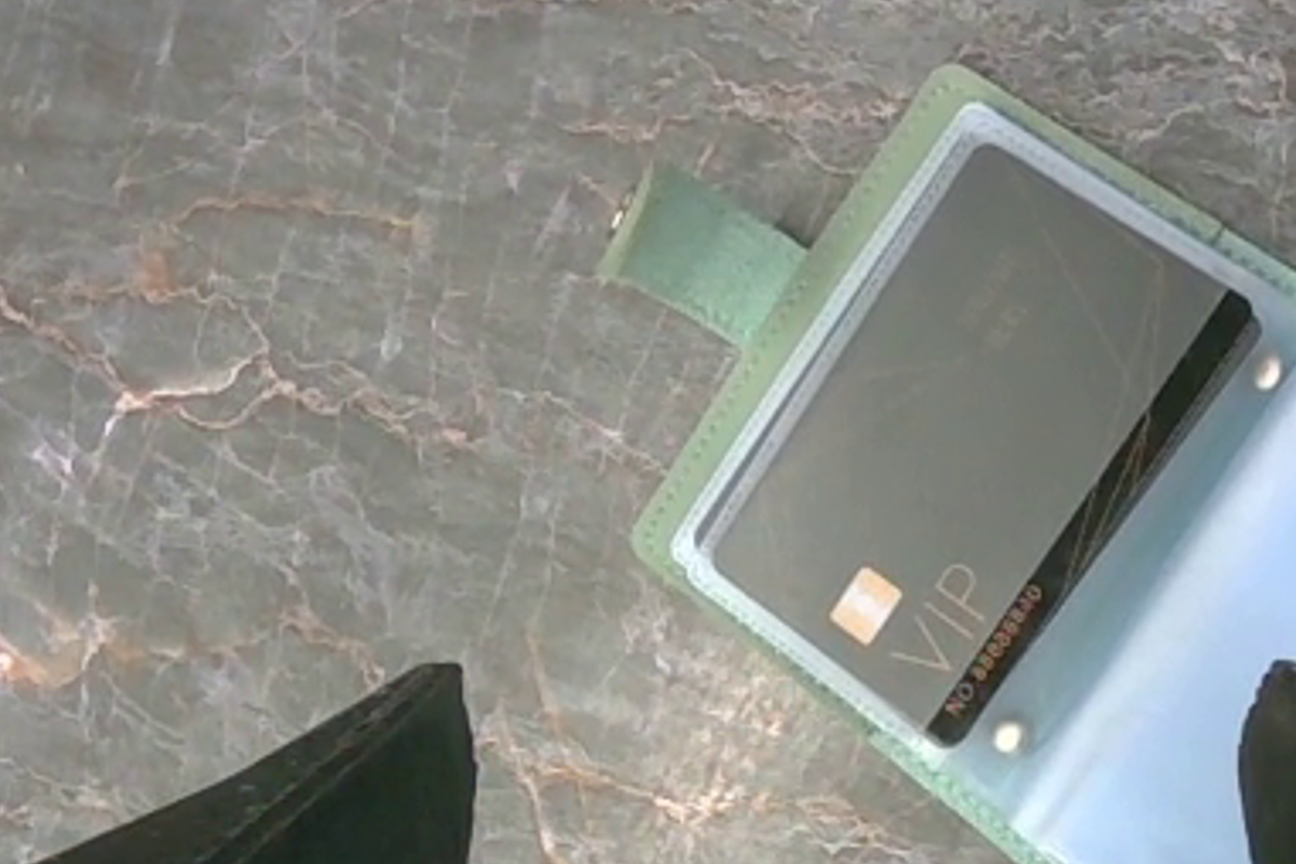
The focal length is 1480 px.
Suppose the picture is rotated 270 degrees clockwise. Is the card holder located at [1103, 801] then in the bottom or top half?
Answer:
top
Which side border of the image, right or left, has more space between it and the card holder located at [1103, 801]?
Answer:
left
